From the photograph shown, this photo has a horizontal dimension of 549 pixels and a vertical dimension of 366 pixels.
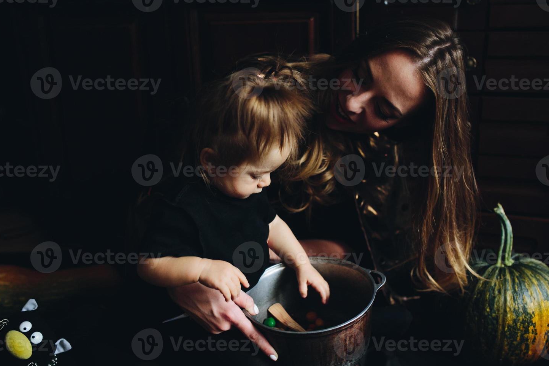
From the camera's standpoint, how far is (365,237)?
127 centimetres

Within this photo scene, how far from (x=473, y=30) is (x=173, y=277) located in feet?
3.23

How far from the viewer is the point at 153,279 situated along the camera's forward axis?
84cm

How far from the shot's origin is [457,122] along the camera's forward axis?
104cm

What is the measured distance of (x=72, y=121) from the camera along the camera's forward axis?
1.44 m

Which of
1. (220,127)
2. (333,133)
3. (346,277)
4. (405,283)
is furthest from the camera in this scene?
(405,283)

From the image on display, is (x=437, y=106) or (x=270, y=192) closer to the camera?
(x=437, y=106)

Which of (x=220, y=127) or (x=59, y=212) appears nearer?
(x=220, y=127)

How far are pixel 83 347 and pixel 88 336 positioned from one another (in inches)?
0.9

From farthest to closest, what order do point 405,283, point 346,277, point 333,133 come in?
point 405,283
point 333,133
point 346,277

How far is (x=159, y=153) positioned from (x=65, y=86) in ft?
1.43

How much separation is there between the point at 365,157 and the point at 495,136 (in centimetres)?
38

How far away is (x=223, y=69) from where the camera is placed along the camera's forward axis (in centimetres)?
135

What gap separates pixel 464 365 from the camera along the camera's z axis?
3.71 ft

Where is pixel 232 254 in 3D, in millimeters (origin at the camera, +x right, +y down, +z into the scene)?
(-81, 138, 905)

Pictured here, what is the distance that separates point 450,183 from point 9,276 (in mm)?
1051

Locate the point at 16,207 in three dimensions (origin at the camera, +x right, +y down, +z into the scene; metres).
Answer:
(-0.83, 0.08, 1.51)

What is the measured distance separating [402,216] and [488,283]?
0.99 ft

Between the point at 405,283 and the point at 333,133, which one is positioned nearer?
the point at 333,133

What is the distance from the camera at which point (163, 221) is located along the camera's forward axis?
2.76ft

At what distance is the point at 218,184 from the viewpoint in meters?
0.87

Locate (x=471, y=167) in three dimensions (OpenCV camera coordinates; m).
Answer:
(0.46, -0.04, 1.11)

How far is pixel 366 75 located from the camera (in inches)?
40.0
